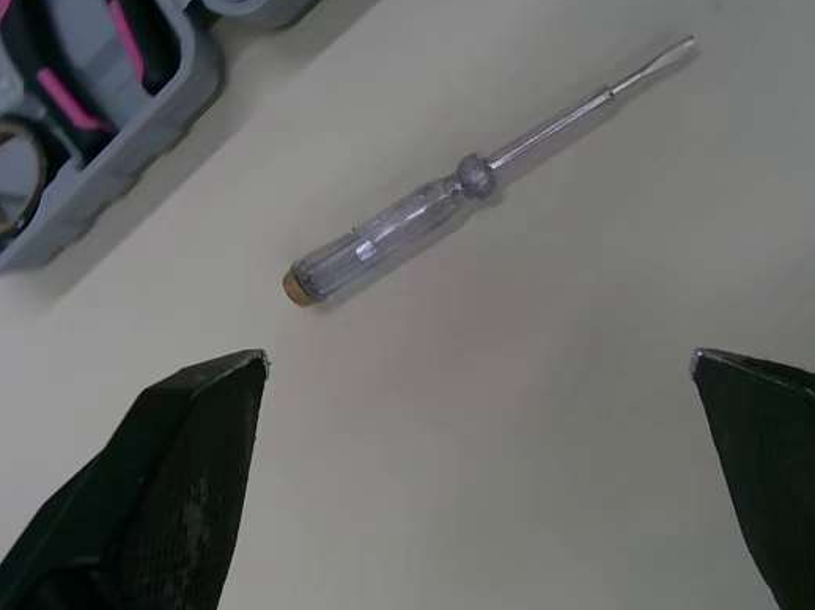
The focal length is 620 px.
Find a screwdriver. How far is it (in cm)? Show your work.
Pixel: (340, 268)
Edges: (290, 298), (696, 49)
Apparent span = sqrt((696 - 290)^2 + (298 - 49)^2) = 476 px
True span: about 13.8 cm
Depth = focal length * true span / apparent span = 620 * 13.8 / 476 = 18.0 cm
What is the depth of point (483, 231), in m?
0.186
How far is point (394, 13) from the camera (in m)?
0.188
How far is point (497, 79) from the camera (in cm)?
18.3
